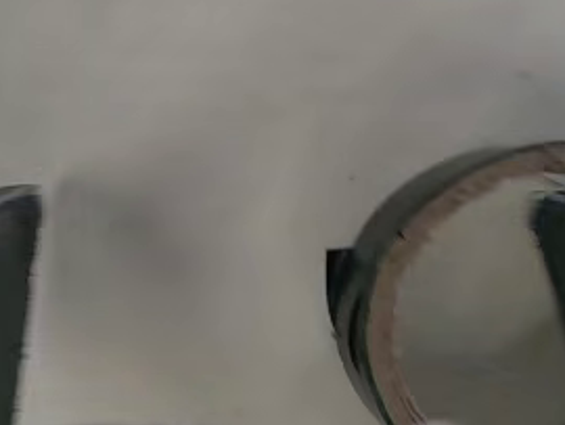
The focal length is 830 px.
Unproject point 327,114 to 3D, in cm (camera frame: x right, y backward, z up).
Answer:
(0.6, -11.3, 1.4)

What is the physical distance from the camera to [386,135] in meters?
0.114

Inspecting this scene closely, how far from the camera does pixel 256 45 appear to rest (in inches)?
4.35

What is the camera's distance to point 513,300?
0.110 m

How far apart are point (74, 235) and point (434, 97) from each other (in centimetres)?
5.3

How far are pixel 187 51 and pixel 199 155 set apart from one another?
0.047 feet

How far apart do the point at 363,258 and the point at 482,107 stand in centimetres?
2.7

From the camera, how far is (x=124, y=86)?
10.9 centimetres

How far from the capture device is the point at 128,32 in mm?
108

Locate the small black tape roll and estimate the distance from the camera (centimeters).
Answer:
(453, 287), 11.3 centimeters

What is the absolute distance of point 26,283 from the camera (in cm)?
10.2

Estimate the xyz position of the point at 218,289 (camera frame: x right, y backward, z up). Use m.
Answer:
(-0.009, -0.113, -0.010)

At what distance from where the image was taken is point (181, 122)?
0.366 feet

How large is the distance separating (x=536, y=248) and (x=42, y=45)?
0.072 meters

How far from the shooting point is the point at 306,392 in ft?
0.372
